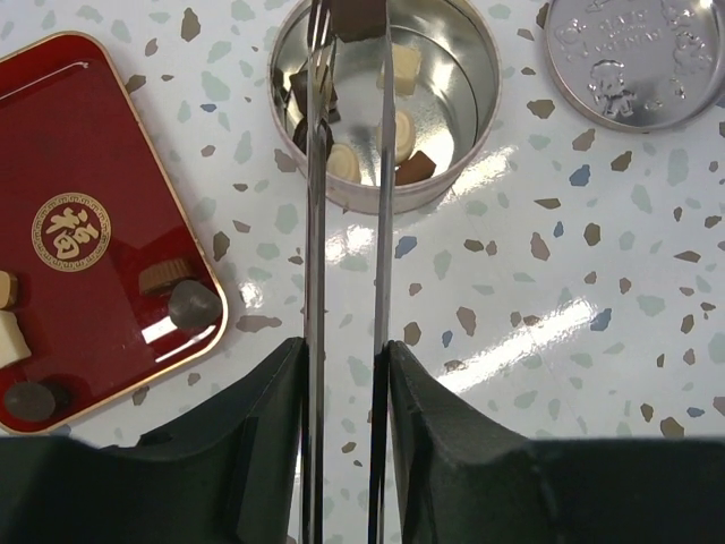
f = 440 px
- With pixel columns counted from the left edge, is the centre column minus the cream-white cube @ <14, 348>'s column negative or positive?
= positive
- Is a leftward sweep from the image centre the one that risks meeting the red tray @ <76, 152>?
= yes
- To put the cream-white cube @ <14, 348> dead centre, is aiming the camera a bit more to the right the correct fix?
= no
